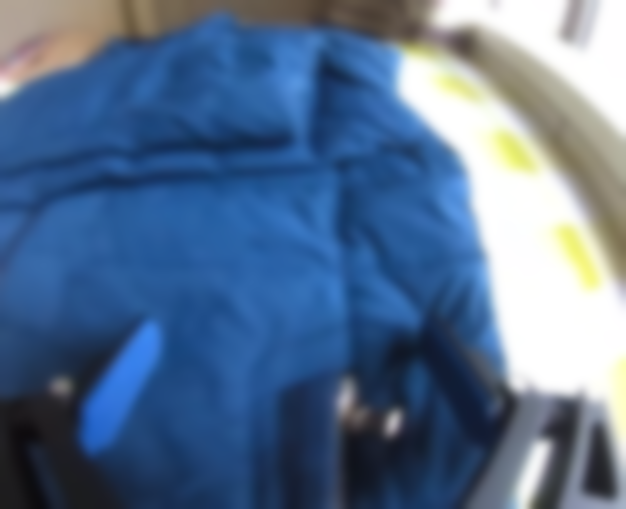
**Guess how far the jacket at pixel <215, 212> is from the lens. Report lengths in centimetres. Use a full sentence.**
The scene depth at the jacket at pixel <215, 212> is 13.6 cm.

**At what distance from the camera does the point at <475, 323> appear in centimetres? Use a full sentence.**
The point at <475, 323> lies at roughly 11.0 cm from the camera.

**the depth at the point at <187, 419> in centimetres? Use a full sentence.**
In camera coordinates, the point at <187, 419> has a depth of 9.3 cm.

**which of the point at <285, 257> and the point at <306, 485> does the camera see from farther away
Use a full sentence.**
Between the point at <285, 257> and the point at <306, 485>, the more distant from the lens is the point at <285, 257>.

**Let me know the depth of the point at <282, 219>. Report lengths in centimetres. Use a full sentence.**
From the viewpoint of this photo, the point at <282, 219> is 13.5 cm away.

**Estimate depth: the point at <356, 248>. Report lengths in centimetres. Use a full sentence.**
The z-distance from the camera to the point at <356, 248> is 12.7 cm.

